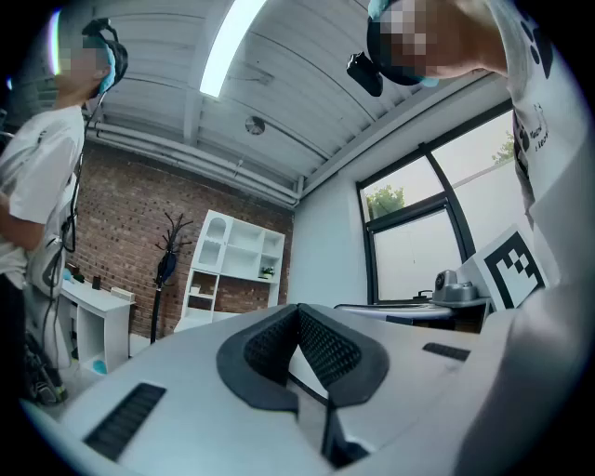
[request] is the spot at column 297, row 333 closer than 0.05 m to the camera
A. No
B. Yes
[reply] A. No
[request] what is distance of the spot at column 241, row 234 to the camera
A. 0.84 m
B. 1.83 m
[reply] B. 1.83 m
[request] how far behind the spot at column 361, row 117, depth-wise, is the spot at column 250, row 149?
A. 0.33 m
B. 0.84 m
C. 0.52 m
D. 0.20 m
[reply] C. 0.52 m
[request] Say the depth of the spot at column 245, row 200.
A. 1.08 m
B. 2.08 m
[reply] B. 2.08 m
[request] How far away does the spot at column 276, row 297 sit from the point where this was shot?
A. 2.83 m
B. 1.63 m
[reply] B. 1.63 m
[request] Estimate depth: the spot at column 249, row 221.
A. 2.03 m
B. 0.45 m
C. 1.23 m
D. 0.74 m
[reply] A. 2.03 m
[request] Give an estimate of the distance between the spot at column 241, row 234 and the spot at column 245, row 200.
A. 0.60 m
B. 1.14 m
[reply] A. 0.60 m
